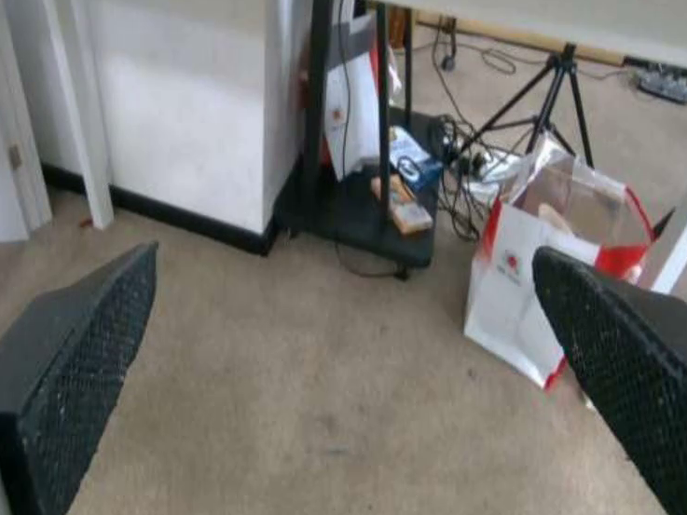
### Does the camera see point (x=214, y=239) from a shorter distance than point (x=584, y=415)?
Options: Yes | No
No

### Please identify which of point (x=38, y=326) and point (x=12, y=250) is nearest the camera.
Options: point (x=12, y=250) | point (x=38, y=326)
point (x=38, y=326)

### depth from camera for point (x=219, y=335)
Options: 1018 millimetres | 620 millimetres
1018 millimetres

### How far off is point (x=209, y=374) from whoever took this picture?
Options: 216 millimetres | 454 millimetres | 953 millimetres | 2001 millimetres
953 millimetres

